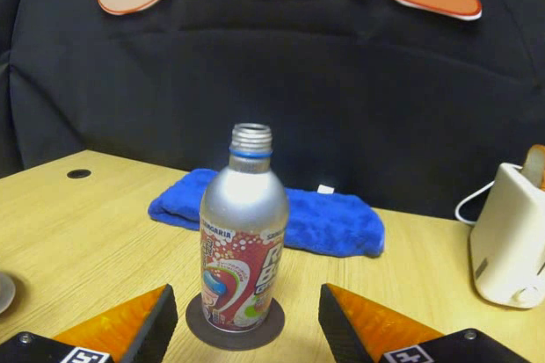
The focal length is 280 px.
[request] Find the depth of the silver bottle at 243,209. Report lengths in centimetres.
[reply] Estimated at 15.2 cm.
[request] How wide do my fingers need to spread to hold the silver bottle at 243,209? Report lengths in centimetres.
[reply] Maybe 5.0 cm.
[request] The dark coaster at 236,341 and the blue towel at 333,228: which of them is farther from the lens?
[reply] The blue towel is the more distant one.
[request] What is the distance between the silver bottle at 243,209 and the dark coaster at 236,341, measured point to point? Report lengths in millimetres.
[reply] They're about 145 mm apart.
